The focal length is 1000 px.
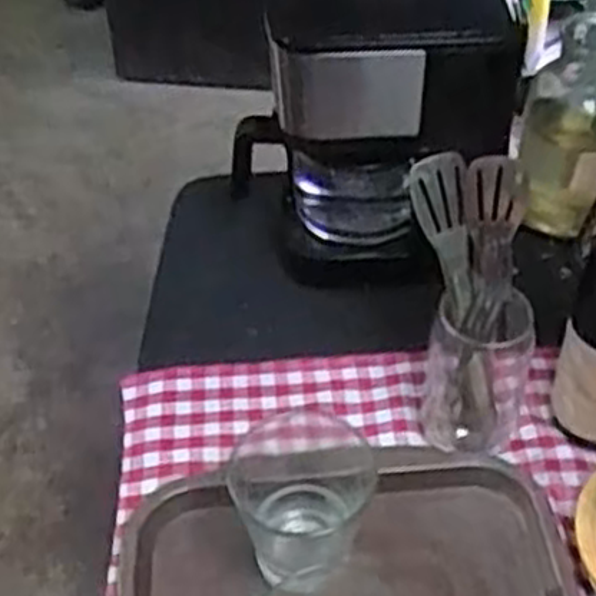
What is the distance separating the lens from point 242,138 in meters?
0.922

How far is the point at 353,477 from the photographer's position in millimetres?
726

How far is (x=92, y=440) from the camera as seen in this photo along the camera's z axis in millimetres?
1578

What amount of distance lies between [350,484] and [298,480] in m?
0.038

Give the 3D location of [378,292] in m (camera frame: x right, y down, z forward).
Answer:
(0.074, -0.005, 0.905)

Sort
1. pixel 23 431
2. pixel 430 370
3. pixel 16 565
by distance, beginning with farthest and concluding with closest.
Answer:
pixel 23 431
pixel 16 565
pixel 430 370

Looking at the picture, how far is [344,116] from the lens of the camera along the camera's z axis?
2.729 ft

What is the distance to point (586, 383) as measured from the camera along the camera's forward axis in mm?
727

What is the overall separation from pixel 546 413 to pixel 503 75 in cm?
34.8

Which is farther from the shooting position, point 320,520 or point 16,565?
point 16,565

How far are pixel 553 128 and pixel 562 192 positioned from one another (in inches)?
2.59

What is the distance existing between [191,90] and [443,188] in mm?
1585

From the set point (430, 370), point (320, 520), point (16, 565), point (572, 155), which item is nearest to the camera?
point (320, 520)

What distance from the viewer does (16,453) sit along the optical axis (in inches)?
62.29

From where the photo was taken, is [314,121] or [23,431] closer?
[314,121]

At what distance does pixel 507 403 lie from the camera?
2.582ft

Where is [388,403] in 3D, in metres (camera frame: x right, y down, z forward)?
(0.075, 0.086, 0.816)

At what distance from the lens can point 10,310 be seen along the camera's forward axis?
1.753 metres

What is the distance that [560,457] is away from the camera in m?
0.765

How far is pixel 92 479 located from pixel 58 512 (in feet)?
0.223

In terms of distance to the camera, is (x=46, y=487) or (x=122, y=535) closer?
(x=122, y=535)

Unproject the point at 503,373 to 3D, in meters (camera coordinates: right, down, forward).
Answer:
(0.164, 0.060, 0.789)

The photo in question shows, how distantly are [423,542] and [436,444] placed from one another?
86 mm
